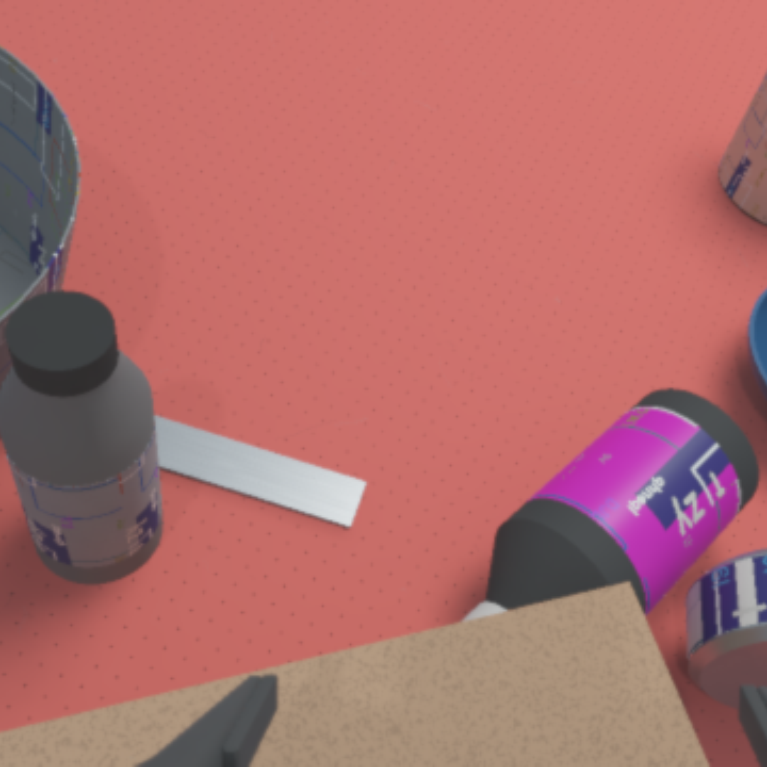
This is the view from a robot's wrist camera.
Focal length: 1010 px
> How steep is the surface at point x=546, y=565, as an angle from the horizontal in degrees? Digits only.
36
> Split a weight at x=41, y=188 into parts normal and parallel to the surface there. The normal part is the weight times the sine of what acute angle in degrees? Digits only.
13
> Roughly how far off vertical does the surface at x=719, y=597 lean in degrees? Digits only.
22
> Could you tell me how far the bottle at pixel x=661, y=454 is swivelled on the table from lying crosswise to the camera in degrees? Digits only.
44
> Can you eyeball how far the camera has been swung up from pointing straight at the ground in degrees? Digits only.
37
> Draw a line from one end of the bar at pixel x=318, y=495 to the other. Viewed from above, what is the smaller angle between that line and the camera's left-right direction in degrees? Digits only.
17
